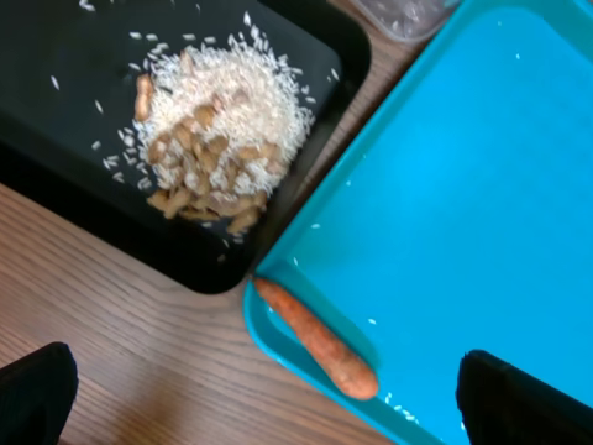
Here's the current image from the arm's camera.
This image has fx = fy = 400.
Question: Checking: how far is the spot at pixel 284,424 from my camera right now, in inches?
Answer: around 12.7 in

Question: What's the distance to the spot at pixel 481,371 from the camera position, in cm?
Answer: around 9.0 cm

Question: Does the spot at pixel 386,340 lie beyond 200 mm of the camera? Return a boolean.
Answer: true

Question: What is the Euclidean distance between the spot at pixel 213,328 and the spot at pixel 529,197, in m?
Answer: around 0.245 m

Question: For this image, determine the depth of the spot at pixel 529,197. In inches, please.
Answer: around 11.4 in

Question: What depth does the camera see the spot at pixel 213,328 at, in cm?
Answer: around 30.2 cm

